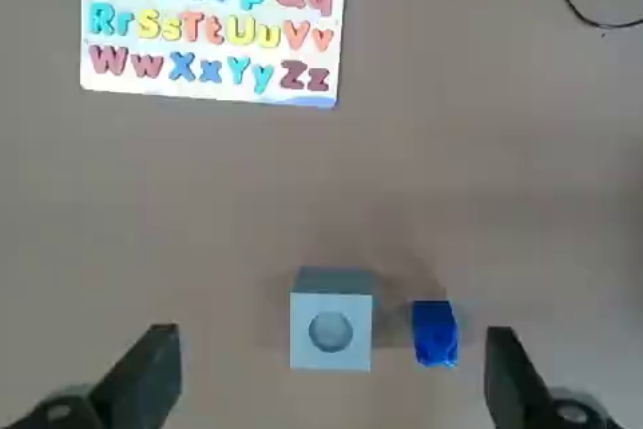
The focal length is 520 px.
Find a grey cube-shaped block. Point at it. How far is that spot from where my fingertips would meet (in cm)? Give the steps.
Where the fingertips would meet: at (335, 334), depth ≈ 15.6 cm
Grey cube-shaped block: at (329, 298), depth ≈ 56.8 cm
Forward = object depth - fingertip depth = 56.8 - 15.6 = 41.2 cm
Right of the fingertips ≈ -2.9 cm
Down from the fingertips ≈ 9.4 cm
Distance = √(forward² + right² + down²) = √(41.2² + (-2.9)² + 9.4²) = 42.4 cm
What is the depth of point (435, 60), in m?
0.602
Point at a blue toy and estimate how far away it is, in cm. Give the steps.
Pixel: (433, 322)
Edge pixels: (413, 334), (457, 334)
Size in pixels = 457 - 413 = 44 px
Physical size ≈ 4.9 cm
Distance from the camera = focal length · physical size / size in pixels = 520 · 4.9 / 44 = 57.9 cm
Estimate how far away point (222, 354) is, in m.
0.664
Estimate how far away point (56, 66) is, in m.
0.608
